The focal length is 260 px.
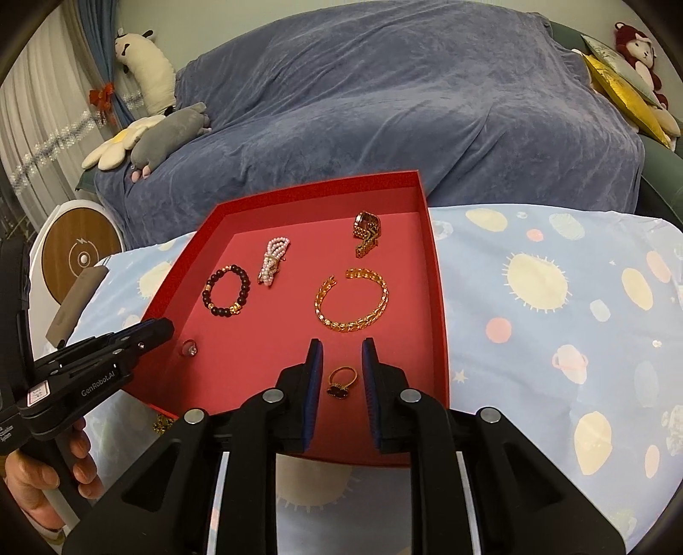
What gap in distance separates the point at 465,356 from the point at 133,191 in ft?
4.129

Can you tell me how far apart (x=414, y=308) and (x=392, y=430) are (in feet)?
0.424

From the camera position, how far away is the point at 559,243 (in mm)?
197

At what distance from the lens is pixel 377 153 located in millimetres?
610

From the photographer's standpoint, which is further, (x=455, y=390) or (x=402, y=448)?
(x=455, y=390)

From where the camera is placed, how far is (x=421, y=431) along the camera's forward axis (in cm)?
6.1

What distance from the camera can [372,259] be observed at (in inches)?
9.17

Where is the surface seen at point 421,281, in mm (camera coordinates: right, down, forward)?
(63, 3, 203)

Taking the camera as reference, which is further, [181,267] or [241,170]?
[241,170]

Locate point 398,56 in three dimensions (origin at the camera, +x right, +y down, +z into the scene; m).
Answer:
(0.211, -0.830, 0.709)

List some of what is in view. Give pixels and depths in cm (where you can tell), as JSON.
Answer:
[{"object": "red tray", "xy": [438, 299], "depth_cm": 13.7}, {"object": "dark bead bracelet", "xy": [226, 296]}, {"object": "silver ring", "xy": [189, 348]}, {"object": "pearl bracelet", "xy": [273, 261]}, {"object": "gold bangle", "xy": [352, 306]}, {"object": "dark stone", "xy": [342, 381], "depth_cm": 16.4}]

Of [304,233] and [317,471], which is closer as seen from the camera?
[317,471]

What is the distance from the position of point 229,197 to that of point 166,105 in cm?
115.4

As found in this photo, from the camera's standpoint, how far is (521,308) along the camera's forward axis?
0.167 meters

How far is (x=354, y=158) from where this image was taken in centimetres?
63.0

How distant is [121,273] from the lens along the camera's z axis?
0.345 meters

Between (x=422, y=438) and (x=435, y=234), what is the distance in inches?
8.43

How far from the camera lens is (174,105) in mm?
1112
